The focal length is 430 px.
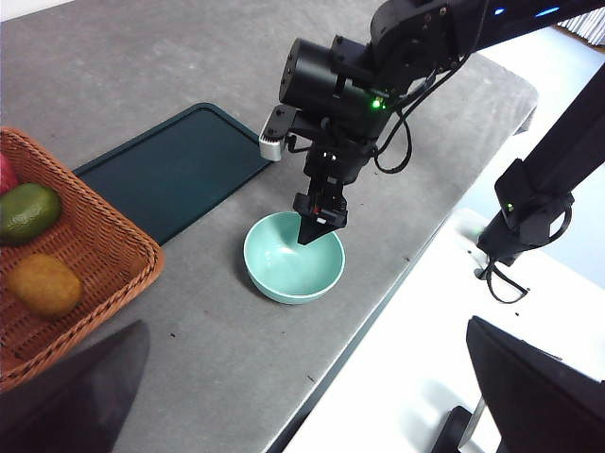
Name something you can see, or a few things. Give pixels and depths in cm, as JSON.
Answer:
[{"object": "bowl", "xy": [285, 274], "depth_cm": 54.3}, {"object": "wicker basket", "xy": [105, 245], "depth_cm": 49.2}, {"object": "green fruit", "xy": [27, 212], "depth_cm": 46.5}, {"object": "orange-brown fruit", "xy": [43, 284], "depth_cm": 42.2}, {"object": "dark plate", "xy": [181, 165], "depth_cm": 61.6}]

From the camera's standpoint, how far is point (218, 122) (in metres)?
0.684

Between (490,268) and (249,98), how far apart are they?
473 millimetres

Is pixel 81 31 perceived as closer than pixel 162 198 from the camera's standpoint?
No

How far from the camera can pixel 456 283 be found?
58.7 cm

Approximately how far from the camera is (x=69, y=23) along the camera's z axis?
2.507 ft

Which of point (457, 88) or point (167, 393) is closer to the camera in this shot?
point (167, 393)

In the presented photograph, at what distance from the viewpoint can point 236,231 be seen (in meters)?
0.572

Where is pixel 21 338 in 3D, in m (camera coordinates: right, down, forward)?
(-0.291, 0.113, 0.435)

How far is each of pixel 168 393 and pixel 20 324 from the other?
169mm

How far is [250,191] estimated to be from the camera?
0.618 metres

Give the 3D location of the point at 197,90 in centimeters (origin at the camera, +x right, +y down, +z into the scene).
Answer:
(-19.0, -23.1, 72.5)

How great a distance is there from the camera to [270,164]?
656 mm

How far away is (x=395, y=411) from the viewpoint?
0.471 meters

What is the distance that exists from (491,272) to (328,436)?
0.322 metres

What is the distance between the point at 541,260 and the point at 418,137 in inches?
11.33

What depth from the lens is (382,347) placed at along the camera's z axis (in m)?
0.514

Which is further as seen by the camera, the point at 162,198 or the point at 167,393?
the point at 162,198
